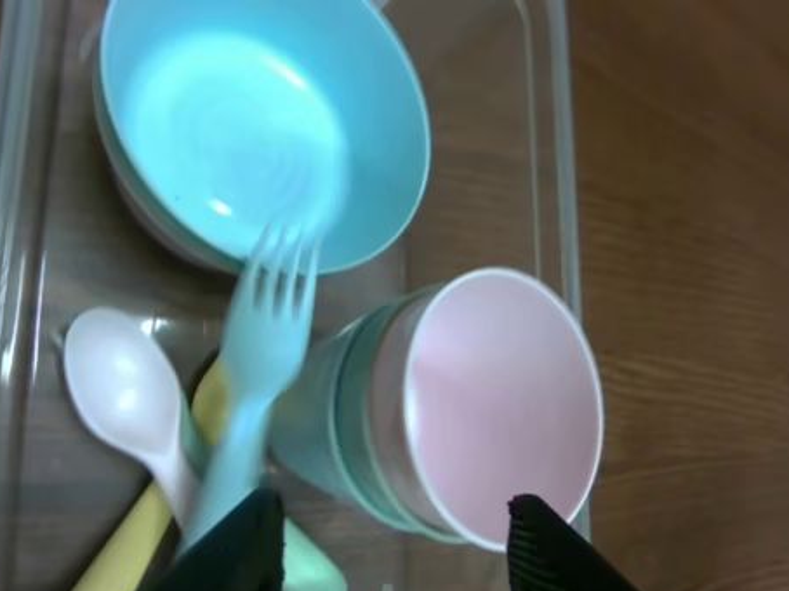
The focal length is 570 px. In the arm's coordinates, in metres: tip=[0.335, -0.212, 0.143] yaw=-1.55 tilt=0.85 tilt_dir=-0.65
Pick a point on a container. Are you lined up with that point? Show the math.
Container: at (44, 487)
Spot straight below the gripper: (178, 458)
Offset right in the image: about -0.039 m
Offset up in the image: about -0.010 m
Image right, in the arm's axes = (cos(yaw), sin(yaw)) = (cos(-1.55), sin(-1.55)) = (0.021, -1.000)
Image up, in the arm's axes = (-sin(yaw), cos(yaw)) = (1.000, 0.021)
Move = offset right * image right + offset up * image up = -0.039 * (0.021, -1.000) + (-0.010) * (1.000, 0.021) = (-0.011, 0.039) m
Target = tip + move = (0.335, -0.212) + (-0.011, 0.039) = (0.324, -0.173) m
Length of the move = sqrt((-0.011)^2 + 0.039^2) = 0.041 m
Lined up (within 0.02 m)? 0.041 >= 0.02, so no
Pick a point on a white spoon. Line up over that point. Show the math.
White spoon: at (122, 381)
Spot straight below the gripper: (178, 458)
Offset right in the image: about -0.020 m
Offset up in the image: about 0.026 m
Image right, in the arm's axes = (cos(yaw), sin(yaw)) = (cos(-1.55), sin(-1.55)) = (0.021, -1.000)
Image up, in the arm's axes = (-sin(yaw), cos(yaw)) = (1.000, 0.021)
Move = offset right * image right + offset up * image up = -0.020 * (0.021, -1.000) + 0.026 * (1.000, 0.021) = (0.026, 0.021) m
Target = tip + move = (0.335, -0.212) + (0.026, 0.021) = (0.361, -0.191) m
Length of the move = sqrt(0.026^2 + 0.021^2) = 0.033 m
Lined up to begin with (within 0.02 m)? 0.033 >= 0.02, so no
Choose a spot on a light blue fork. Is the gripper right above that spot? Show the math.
Light blue fork: at (268, 322)
Spot straight below the gripper: (178, 458)
Offset right in the image: about 0.015 m
Offset up in the image: about 0.047 m
Image right, in the arm's axes = (cos(yaw), sin(yaw)) = (cos(-1.55), sin(-1.55)) = (0.021, -1.000)
Image up, in the arm's axes = (-sin(yaw), cos(yaw)) = (1.000, 0.021)
Move = offset right * image right + offset up * image up = 0.015 * (0.021, -1.000) + 0.047 * (1.000, 0.021) = (0.047, -0.014) m
Target = tip + move = (0.335, -0.212) + (0.047, -0.014) = (0.382, -0.226) m
Length of the move = sqrt(0.047^2 + (-0.014)^2) = 0.049 m
Lined up (within 0.02 m)? 0.049 >= 0.02, so no
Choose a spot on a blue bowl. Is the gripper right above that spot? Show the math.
Blue bowl: at (265, 101)
Spot straight below the gripper: (178, 458)
Offset right in the image: about 0.022 m
Offset up in the image: about 0.145 m
Image right, in the arm's axes = (cos(yaw), sin(yaw)) = (cos(-1.55), sin(-1.55)) = (0.021, -1.000)
Image up, in the arm's axes = (-sin(yaw), cos(yaw)) = (1.000, 0.021)
Move = offset right * image right + offset up * image up = 0.022 * (0.021, -1.000) + 0.145 * (1.000, 0.021) = (0.145, -0.019) m
Target = tip + move = (0.335, -0.212) + (0.145, -0.019) = (0.480, -0.231) m
Length of the move = sqrt(0.145^2 + (-0.019)^2) = 0.146 m
Lined up (within 0.02 m)? 0.146 >= 0.02, so no
